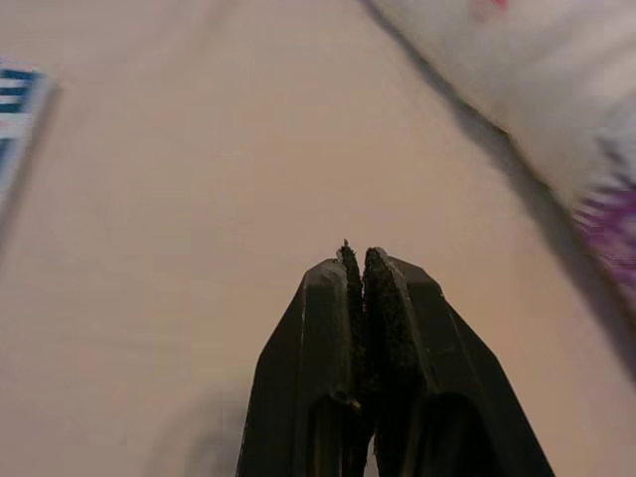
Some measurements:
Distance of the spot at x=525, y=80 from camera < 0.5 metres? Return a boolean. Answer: true
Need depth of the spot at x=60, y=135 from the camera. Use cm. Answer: 25.8 centimetres
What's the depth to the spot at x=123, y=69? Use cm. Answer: 30.0 centimetres
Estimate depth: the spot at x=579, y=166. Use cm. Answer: 19.7 centimetres
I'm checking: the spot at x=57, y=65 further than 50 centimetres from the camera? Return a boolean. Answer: false
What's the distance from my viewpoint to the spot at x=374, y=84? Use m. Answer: 0.304 metres
